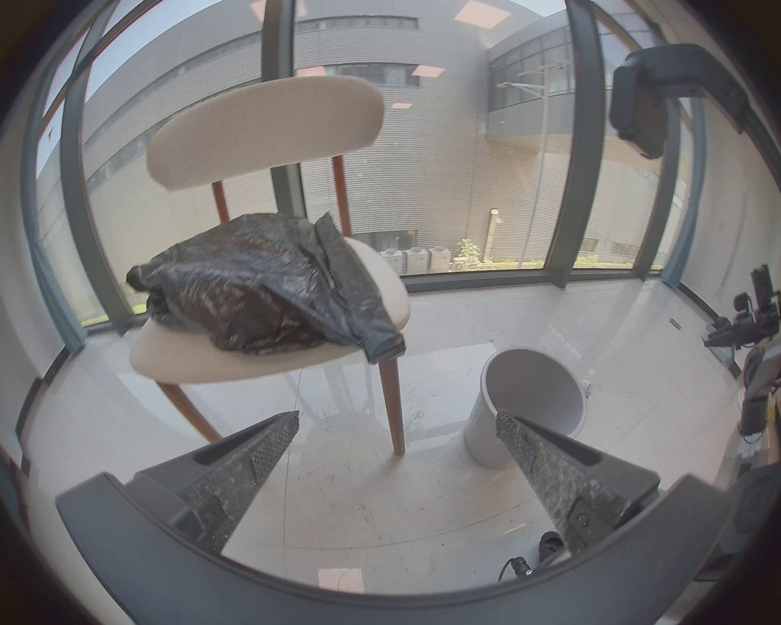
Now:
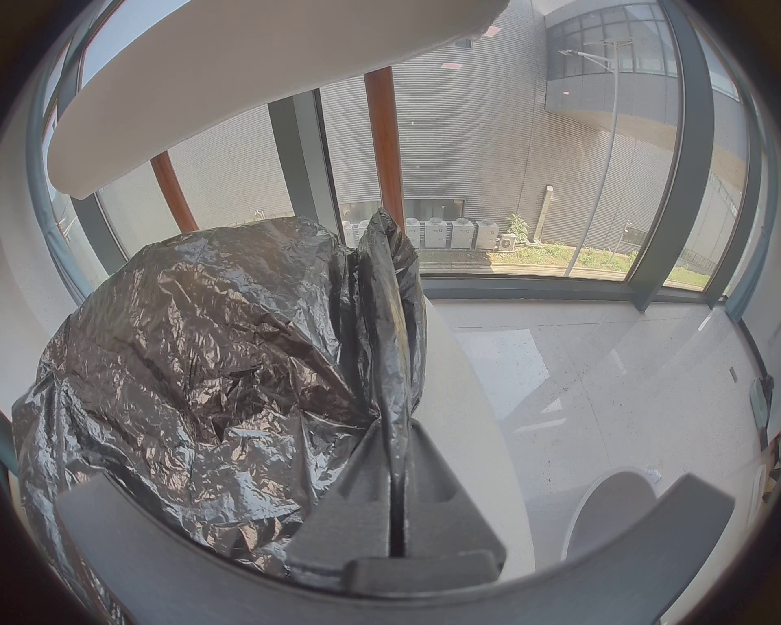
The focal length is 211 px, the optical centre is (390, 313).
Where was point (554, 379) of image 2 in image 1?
[481, 335]
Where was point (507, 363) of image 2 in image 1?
[442, 328]
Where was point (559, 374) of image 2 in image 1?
[485, 332]
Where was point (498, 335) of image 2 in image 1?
[435, 312]
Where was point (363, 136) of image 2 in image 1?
[326, 177]
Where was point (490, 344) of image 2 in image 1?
[428, 318]
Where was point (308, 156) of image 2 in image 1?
[292, 191]
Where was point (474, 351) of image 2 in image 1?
[416, 323]
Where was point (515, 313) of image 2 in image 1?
[448, 298]
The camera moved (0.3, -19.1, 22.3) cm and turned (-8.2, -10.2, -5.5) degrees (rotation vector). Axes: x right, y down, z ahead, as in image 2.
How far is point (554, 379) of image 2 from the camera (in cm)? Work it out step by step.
Same point in image 1: (481, 335)
Lens distortion: too large to triangulate
Depth ≈ 55.3 cm
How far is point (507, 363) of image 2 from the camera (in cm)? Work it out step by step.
Same point in image 1: (442, 328)
Lens distortion: too large to triangulate
Depth ≈ 61.5 cm
